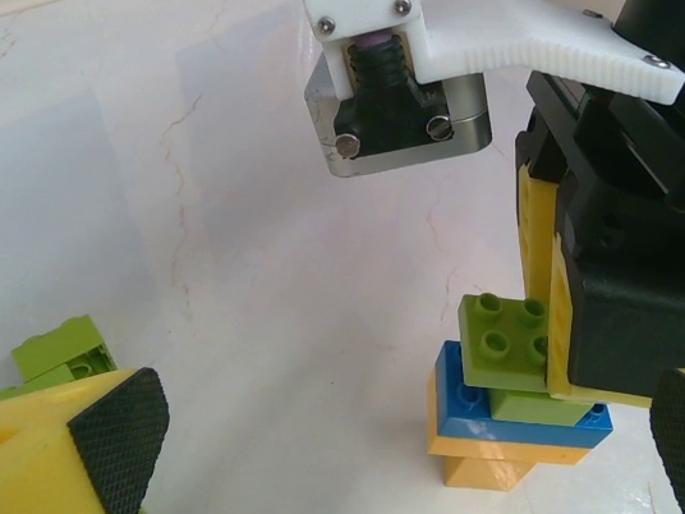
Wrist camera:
Looking down the gripper's axis, the fingertips are behind the orange brick seen at 502,467 by 3 in.
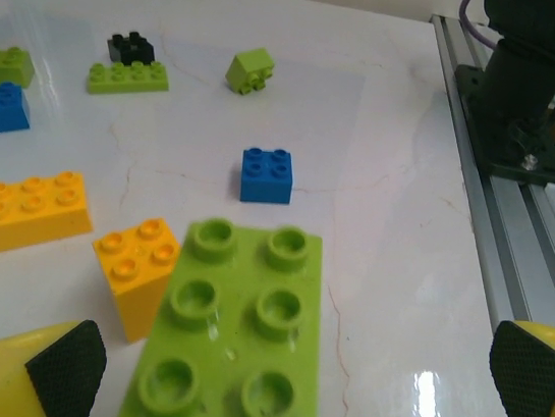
Looking down the gripper's axis, the fingertips are behind the small orange brick seen at 137,273 by 2 in.
